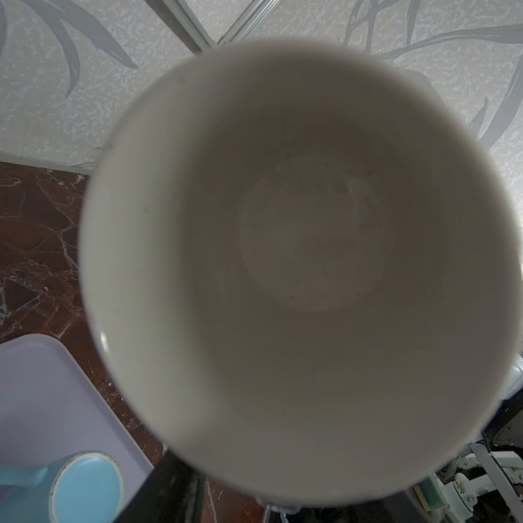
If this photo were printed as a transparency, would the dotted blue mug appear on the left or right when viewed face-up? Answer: Left
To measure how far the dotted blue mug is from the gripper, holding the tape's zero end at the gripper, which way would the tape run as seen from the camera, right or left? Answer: Left
